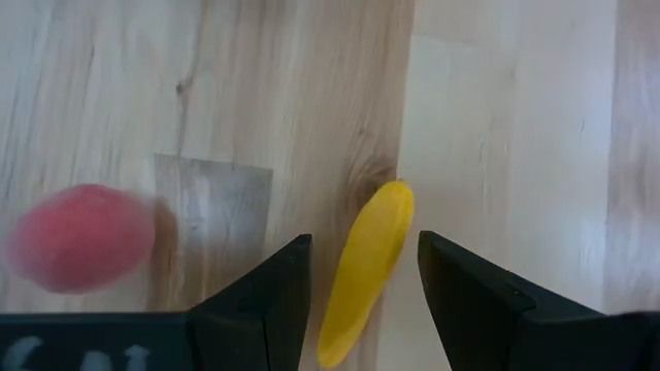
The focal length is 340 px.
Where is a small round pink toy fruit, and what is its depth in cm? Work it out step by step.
Location: (80, 238)
Edges: (58, 193), (103, 283)
Size in the image = sqrt((103 - 58)**2 + (283 - 193)**2) = 101 px
Physical size ~ 2.7 cm
Depth = focal length * physical size / size in the image = 340 * 2.7 / 101 = 9.1 cm
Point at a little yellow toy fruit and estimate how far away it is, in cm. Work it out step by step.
Location: (378, 230)
Edges: (340, 264), (385, 282)
Size in the image = sqrt((385 - 340)**2 + (282 - 264)**2) = 48 px
Physical size ~ 1.5 cm
Depth = focal length * physical size / size in the image = 340 * 1.5 / 48 = 10.6 cm
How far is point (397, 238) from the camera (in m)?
0.106
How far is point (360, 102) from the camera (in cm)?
12.2
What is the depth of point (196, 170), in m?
0.113
